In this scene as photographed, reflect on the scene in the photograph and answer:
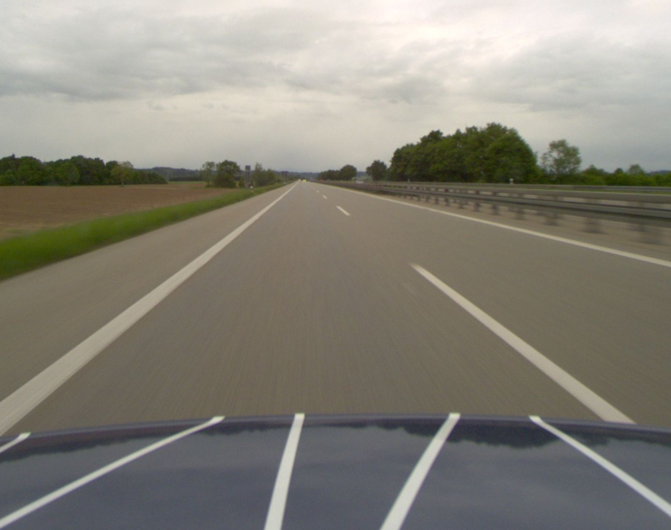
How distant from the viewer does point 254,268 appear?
8.70 m

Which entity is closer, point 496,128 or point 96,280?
point 96,280

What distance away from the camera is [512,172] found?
203ft

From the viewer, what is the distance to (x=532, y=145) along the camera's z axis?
63.3 metres

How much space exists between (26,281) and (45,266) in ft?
3.05

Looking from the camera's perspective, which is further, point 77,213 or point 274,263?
point 77,213

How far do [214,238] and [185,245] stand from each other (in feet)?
4.94

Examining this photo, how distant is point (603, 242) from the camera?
38.0ft

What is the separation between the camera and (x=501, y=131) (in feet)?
230

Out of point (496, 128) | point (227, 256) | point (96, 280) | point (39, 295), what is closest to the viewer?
point (39, 295)

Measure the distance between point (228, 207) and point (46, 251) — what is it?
1852 cm

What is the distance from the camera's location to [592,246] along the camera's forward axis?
10.9 metres

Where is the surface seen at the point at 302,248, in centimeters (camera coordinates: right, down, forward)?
(-83, -42, 1117)

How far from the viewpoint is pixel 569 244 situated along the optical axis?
1108 cm

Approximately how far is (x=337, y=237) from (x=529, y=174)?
56899 millimetres

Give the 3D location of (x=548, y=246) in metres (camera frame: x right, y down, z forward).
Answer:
(4.76, -0.47, 10.80)

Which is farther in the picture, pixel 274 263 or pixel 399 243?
pixel 399 243

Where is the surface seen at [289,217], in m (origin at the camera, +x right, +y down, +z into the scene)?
(-2.02, -2.08, 19.76)

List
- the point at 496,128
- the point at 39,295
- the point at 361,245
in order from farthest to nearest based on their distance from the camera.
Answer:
1. the point at 496,128
2. the point at 361,245
3. the point at 39,295

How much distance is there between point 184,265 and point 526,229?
979 centimetres

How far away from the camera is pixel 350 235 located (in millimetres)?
13537

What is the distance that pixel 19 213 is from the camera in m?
46.1

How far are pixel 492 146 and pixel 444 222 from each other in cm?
5219
